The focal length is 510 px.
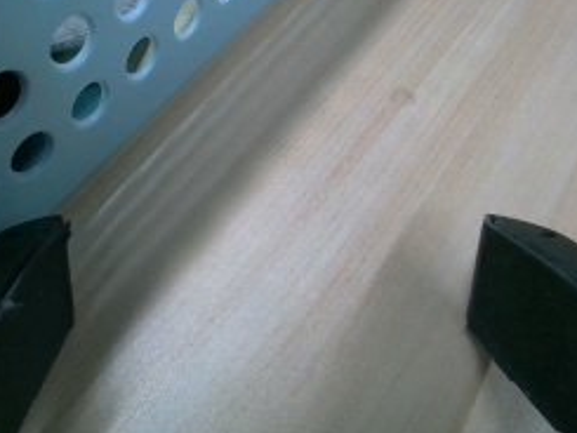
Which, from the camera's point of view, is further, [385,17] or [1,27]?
[385,17]

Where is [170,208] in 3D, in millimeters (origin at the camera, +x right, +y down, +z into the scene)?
(-26, -2, 112)

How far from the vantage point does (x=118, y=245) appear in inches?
4.16

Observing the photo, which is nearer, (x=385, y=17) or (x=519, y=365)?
(x=519, y=365)

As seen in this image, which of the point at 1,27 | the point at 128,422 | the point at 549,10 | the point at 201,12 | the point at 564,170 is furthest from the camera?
the point at 549,10

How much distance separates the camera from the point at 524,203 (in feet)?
0.41

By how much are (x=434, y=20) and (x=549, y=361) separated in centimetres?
10.6

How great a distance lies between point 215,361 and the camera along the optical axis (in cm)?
9.8

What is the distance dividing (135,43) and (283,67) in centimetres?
4.9

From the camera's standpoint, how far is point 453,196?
0.12m

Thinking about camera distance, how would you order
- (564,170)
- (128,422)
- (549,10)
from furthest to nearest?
(549,10), (564,170), (128,422)

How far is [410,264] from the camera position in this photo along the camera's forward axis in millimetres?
114

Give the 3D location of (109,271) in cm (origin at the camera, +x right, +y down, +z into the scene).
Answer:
(-3.7, 1.2, 10.3)

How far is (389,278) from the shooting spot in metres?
0.11

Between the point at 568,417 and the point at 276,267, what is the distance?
5.5 cm

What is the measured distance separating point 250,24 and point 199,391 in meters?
0.10

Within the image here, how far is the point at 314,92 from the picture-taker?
13.3 cm

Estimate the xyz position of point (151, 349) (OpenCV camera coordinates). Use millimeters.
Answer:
(-27, 26, 97)

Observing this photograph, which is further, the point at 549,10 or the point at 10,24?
the point at 549,10

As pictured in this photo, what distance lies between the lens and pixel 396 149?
0.419ft

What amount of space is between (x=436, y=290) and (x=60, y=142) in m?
0.08

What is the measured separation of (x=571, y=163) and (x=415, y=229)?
4.5 centimetres

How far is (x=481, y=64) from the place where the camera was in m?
0.14
